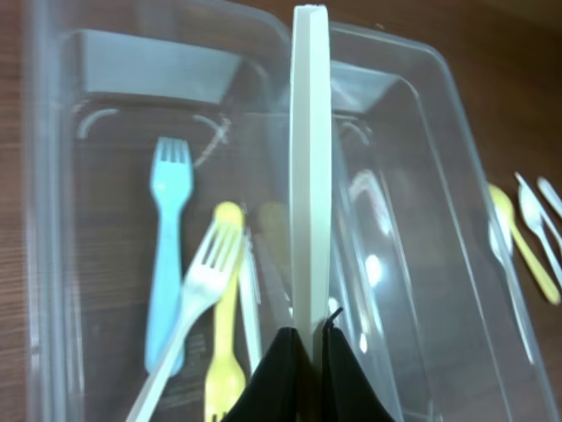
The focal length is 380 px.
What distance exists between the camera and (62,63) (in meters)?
0.227

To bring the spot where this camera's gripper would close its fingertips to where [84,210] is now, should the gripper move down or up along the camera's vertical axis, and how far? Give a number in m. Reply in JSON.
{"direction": "up", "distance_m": 0.034}

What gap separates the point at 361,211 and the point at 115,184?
0.199m

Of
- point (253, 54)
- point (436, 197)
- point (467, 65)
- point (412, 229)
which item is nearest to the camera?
point (253, 54)

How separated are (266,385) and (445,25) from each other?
55.9cm

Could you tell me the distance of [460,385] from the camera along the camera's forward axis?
326mm

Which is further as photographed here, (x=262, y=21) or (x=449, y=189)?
(x=449, y=189)

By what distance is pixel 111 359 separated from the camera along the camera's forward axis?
0.230 meters

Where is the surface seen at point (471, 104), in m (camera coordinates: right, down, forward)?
(0.242, -0.135, 0.462)

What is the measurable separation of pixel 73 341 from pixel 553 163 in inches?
23.36

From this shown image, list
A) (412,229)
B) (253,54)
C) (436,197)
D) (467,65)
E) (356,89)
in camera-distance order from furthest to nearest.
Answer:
(467,65) → (412,229) → (356,89) → (436,197) → (253,54)

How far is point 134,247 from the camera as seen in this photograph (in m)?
0.254

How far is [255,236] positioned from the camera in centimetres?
29.0

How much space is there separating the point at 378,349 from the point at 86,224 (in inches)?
9.21

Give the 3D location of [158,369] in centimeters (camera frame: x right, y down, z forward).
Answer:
(-7.0, 9.1, 22.4)

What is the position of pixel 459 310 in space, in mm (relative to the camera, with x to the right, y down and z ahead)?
(172, 95, 351)

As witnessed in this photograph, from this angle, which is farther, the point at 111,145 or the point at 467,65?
the point at 467,65

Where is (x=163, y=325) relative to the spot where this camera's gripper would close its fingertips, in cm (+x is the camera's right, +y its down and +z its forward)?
(-7.8, 3.6, 14.3)

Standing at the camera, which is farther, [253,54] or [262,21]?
[253,54]

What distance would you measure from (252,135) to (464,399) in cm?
29.5

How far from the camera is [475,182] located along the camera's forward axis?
0.273 metres

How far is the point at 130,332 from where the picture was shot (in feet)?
0.782

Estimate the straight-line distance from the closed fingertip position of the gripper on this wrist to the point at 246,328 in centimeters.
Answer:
17.7

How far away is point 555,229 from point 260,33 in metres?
0.448

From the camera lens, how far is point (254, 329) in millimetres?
265

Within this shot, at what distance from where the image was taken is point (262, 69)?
260mm

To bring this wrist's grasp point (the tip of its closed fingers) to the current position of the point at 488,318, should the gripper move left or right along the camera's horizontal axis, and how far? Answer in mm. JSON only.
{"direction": "right", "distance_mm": 144}
